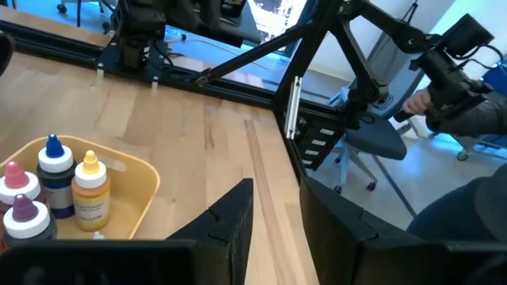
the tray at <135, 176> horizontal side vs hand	Left.
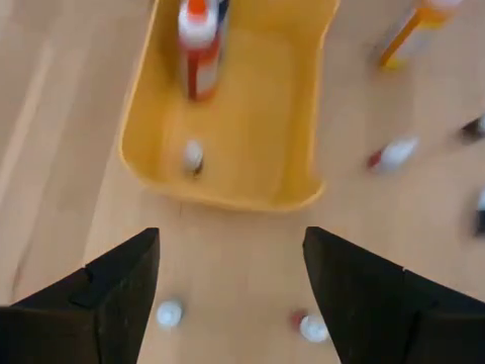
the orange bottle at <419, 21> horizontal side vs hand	Right.
